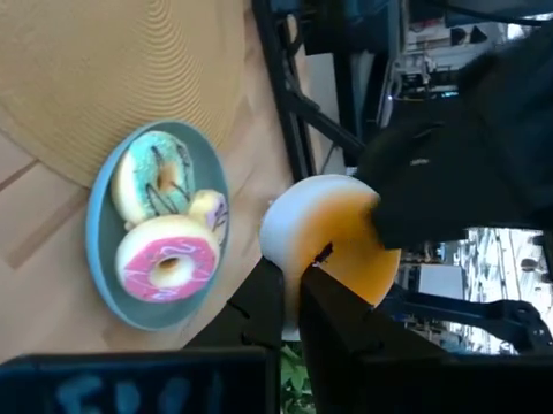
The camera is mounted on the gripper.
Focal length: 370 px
<question>What depth does the camera see the tiny donut at pixel (210, 212) at, in centimeters?</question>
<answer>Roughly 35.9 centimetres</answer>
<question>So how far away from us is the surface at (315, 27) in this picture, in centimeters?</question>
<answer>Roughly 58.9 centimetres</answer>
<question>For my depth test, please say which of the surface at (191, 388) and the surface at (125, 63) is the farther object.</question>
<answer>The surface at (125, 63)</answer>
<question>what is distance of the surface at (157, 117) to the camera
In centimeters, please.</question>
<answer>Roughly 36.7 centimetres</answer>
<question>I want to know how far the surface at (218, 128) is from the tiny donut at pixel (210, 212). In centimeters, please.</question>
<answer>Roughly 15.8 centimetres</answer>
<question>Is the surface at (218, 128) less than 40 centimetres out from the lens?</question>
<answer>No</answer>
